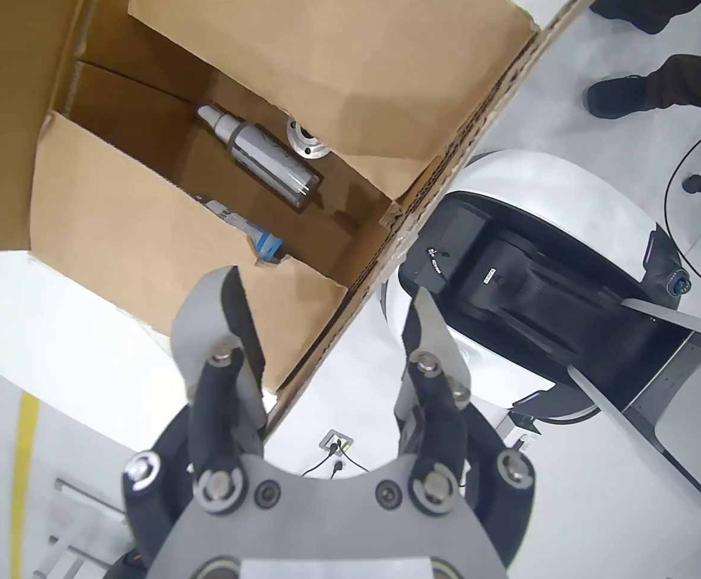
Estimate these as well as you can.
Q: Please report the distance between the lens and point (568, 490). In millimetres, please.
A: 1343
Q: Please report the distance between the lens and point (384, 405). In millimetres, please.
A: 1143
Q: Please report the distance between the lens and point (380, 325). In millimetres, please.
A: 1044
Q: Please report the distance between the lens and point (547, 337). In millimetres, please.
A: 716
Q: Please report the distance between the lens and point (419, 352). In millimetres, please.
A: 93
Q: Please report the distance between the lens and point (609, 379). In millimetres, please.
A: 634
